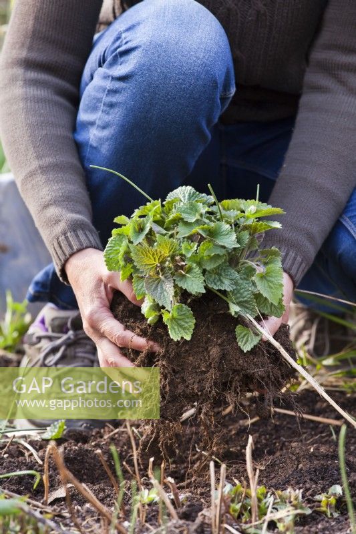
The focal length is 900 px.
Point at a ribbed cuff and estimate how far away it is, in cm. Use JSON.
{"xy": [287, 261], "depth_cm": 104.6}
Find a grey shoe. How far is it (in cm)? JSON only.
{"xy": [59, 352], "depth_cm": 119.3}
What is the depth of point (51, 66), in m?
1.143
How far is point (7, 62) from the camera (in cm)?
113.9
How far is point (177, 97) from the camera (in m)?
1.057
